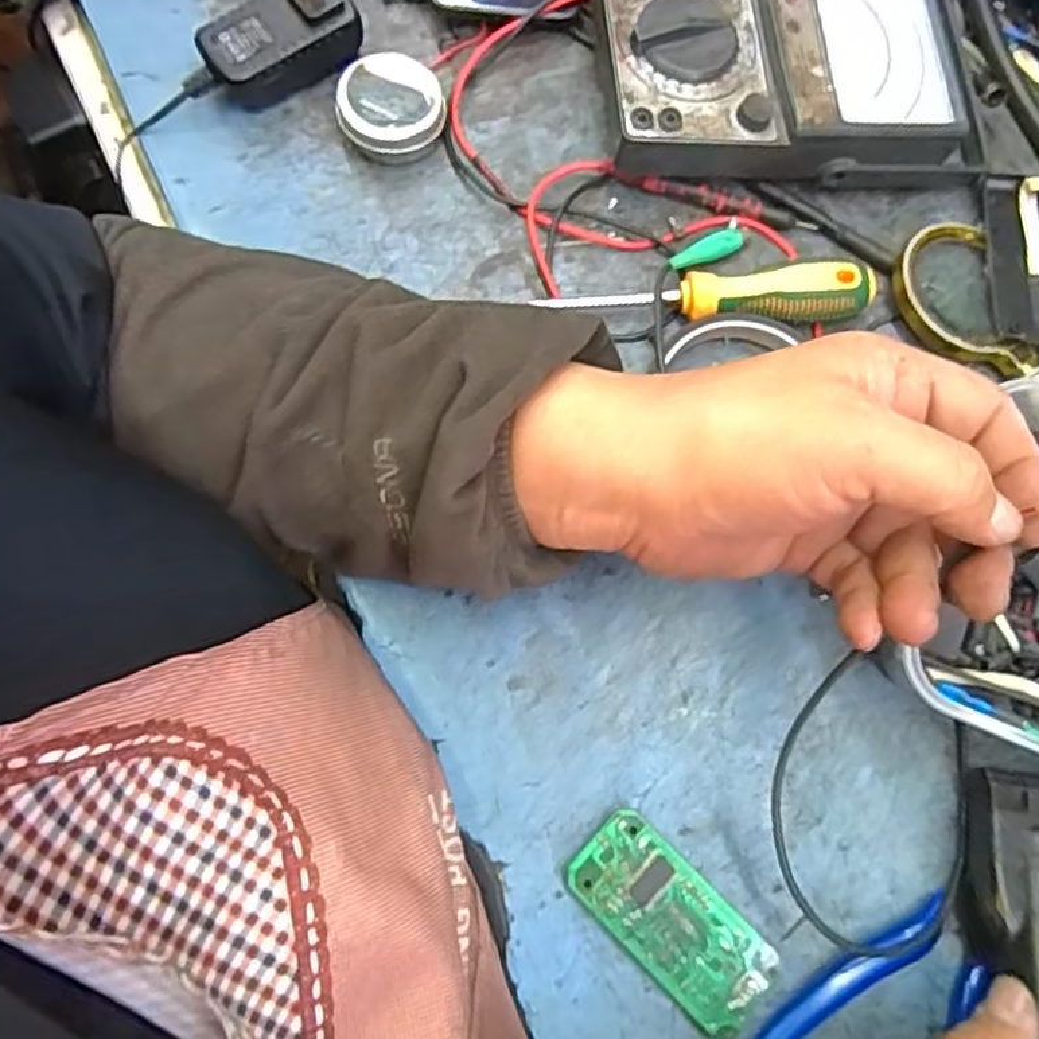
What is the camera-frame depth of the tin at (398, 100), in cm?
41.7
